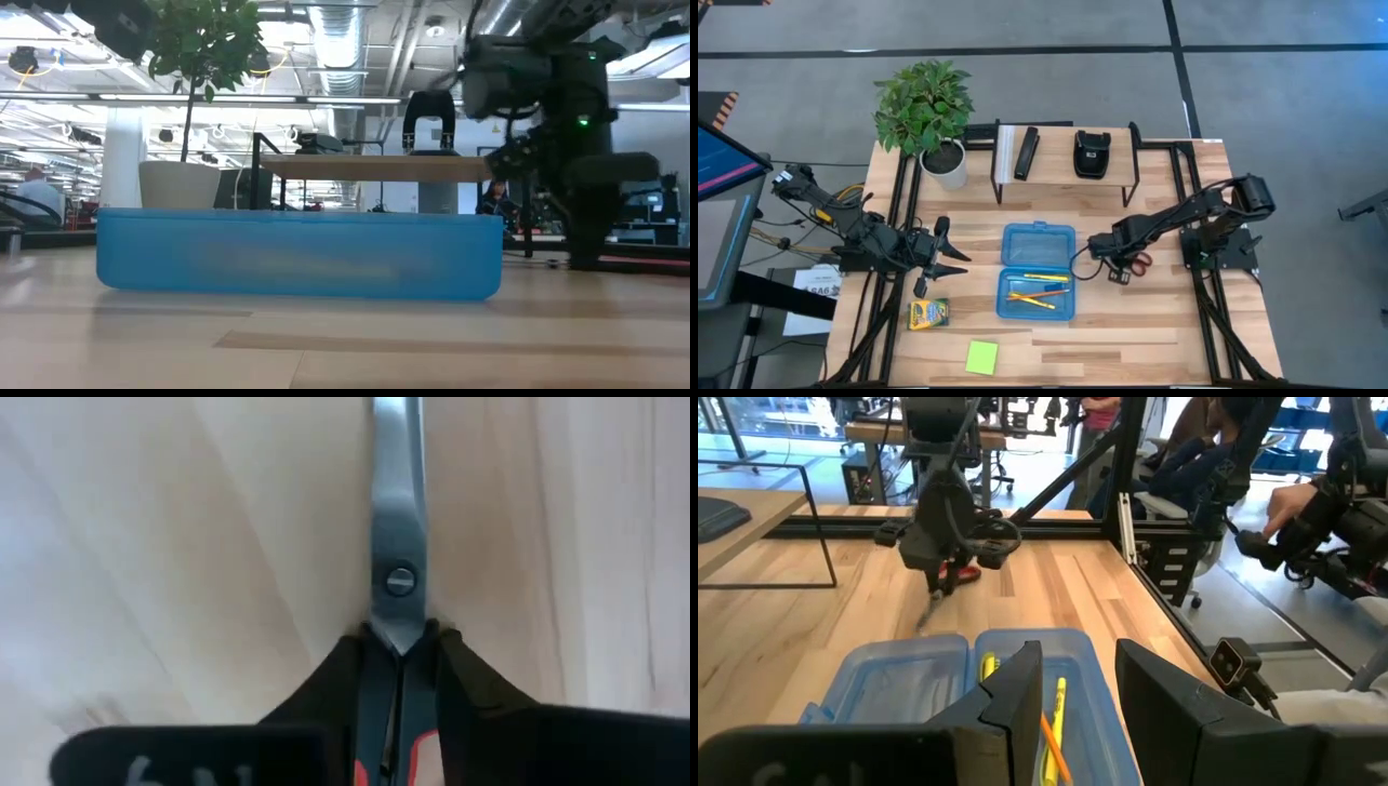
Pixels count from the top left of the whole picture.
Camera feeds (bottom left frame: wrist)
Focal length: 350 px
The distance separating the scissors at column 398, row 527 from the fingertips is 42 mm.
